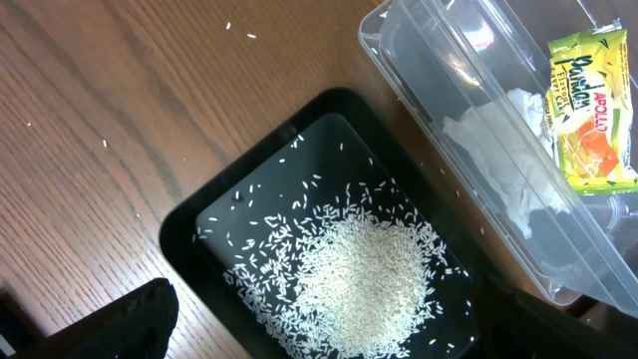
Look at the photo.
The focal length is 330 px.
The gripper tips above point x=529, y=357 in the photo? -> Yes.
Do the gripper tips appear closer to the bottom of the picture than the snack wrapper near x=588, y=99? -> Yes.
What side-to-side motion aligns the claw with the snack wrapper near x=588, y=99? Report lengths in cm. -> Right by 21.2 centimetres.
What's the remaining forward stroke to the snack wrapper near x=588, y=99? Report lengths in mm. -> 187 millimetres.
